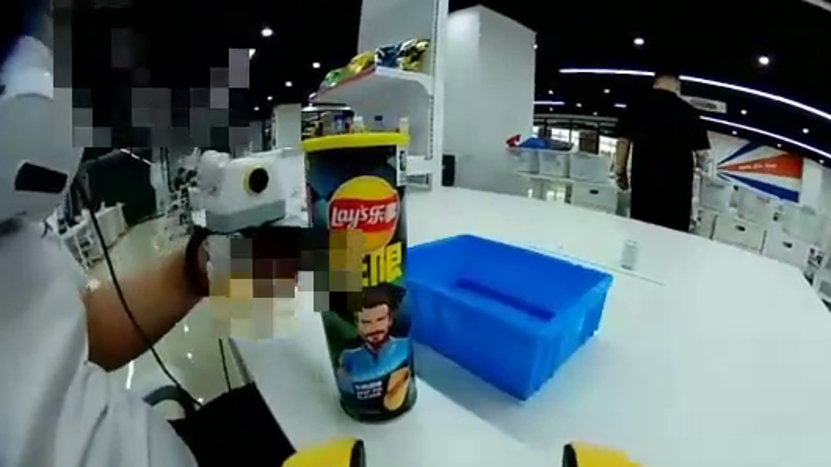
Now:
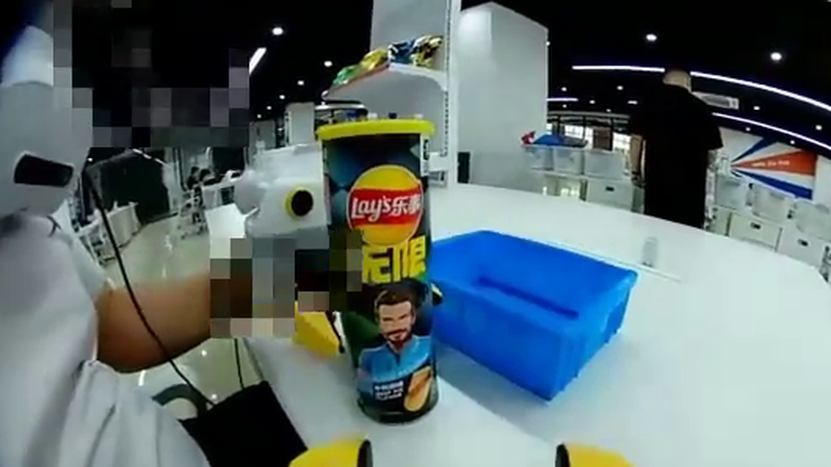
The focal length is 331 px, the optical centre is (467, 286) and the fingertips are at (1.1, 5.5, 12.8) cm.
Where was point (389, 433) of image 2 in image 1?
[370, 431]
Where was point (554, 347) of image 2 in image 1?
[529, 348]
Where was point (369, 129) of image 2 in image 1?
[347, 142]
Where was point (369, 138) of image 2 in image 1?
[348, 150]
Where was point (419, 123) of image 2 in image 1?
[396, 134]
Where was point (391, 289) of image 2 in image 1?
[368, 292]
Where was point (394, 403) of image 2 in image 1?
[373, 402]
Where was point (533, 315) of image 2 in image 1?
[510, 317]
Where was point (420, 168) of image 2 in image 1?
[397, 178]
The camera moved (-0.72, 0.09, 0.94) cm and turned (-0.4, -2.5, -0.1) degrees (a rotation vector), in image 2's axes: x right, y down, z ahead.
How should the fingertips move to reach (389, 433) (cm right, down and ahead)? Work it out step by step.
In image 1: (370, 431)
Lens distortion: too large to triangulate
Depth ≈ 22.5 cm
Right of the camera ≈ -5.8 cm
Down from the camera ≈ 11.0 cm
From the fingertips = (right, down, depth) - fingertips = (-5.8, 11.0, 22.5) - (1.1, 5.5, 12.8) = (-6.9, 5.5, 9.7) cm
If I closed now, would that point be between the fingertips? no
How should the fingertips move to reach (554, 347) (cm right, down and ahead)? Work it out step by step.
In image 1: (529, 348)
Lens distortion: too large to triangulate
Depth ≈ 23.4 cm
Right of the camera ≈ 6.3 cm
Down from the camera ≈ 4.4 cm
From the fingertips = (right, down, depth) - fingertips = (6.3, 4.4, 23.4) - (1.1, 5.5, 12.8) = (5.2, -1.1, 10.6) cm
If I closed now, would that point be between the fingertips? no
